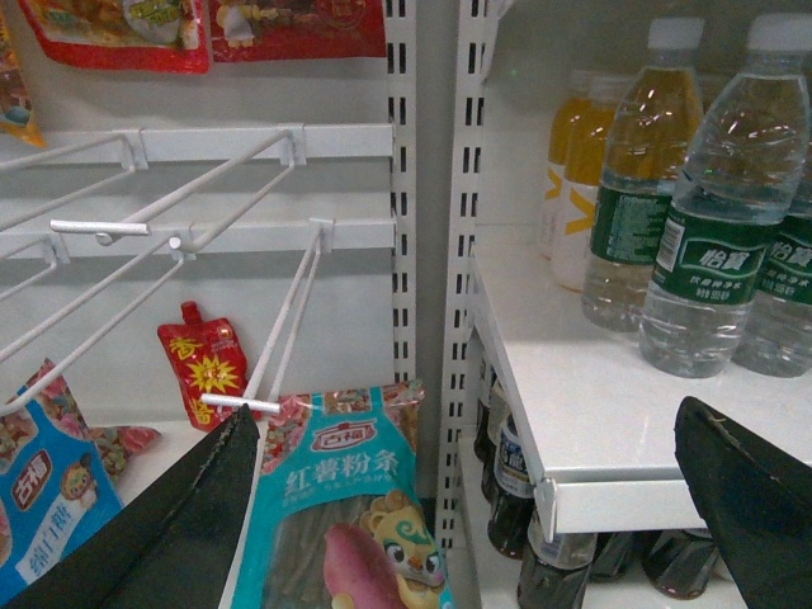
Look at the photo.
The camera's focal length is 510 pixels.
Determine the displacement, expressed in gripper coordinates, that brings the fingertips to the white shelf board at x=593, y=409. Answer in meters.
In the gripper frame, the offset from the fingertips to the white shelf board at x=593, y=409 is 0.105 m to the right, 0.150 m down and 0.180 m forward.
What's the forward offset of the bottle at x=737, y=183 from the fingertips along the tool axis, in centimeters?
It's 21.9 cm.
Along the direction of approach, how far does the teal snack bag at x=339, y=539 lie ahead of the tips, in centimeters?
That'd be 22.1 cm.
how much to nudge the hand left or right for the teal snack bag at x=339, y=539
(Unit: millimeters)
Roughly 82 mm to the left for the teal snack bag at x=339, y=539.
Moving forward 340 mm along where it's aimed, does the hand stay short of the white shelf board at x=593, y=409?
no
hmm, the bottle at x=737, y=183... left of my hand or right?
Easy: right.
